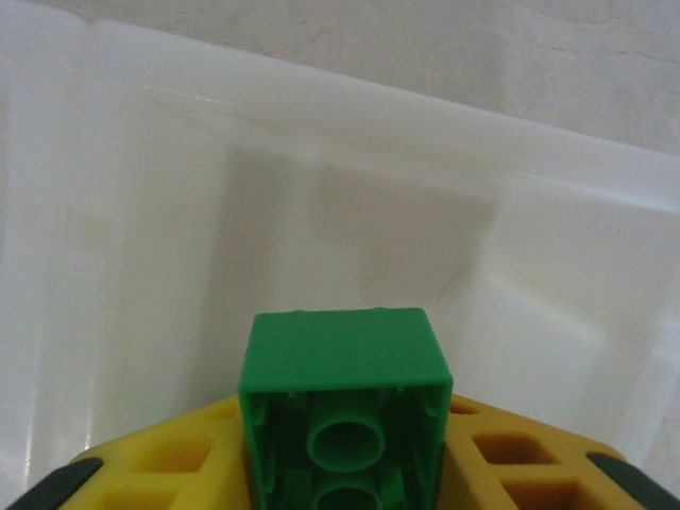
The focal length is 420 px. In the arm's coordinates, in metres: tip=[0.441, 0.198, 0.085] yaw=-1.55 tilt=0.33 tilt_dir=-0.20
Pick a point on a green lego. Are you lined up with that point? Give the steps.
Green lego: at (342, 361)
Spot straight below the gripper: (341, 413)
Offset right in the picture ~ -0.002 m
Offset up in the picture ~ 0.023 m
Picture right, in the arm's axes = (cos(yaw), sin(yaw)) = (cos(-1.55), sin(-1.55)) = (0.021, -1.000)
Picture up, in the arm's axes = (-sin(yaw), cos(yaw)) = (1.000, 0.021)
Move = offset right * picture right + offset up * picture up = -0.002 * (0.021, -1.000) + 0.023 * (1.000, 0.021) = (0.023, 0.002) m
Goal = tip + move = (0.441, 0.198) + (0.023, 0.002) = (0.464, 0.200) m
Distance to move = sqrt(0.023**2 + 0.002**2) = 0.023 m
Lined up (within 0.02 m)? 0.023 >= 0.02, so no
